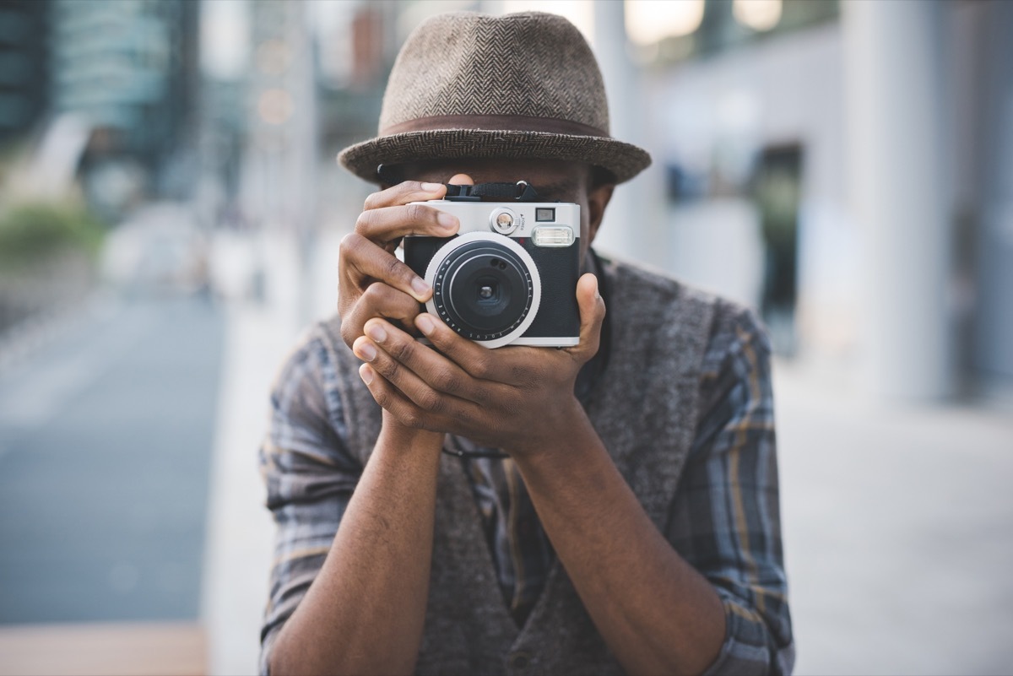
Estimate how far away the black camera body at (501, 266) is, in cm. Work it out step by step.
Edge pixels: (404, 262), (579, 262)
Real size ≈ 25.3 cm
Size in pixels = 579 - 404 = 175 px
Focal length ≈ 910 px
Distance from the camera = focal length * real size / size in pixels = 910 * 25.3 / 175 = 131.6 cm
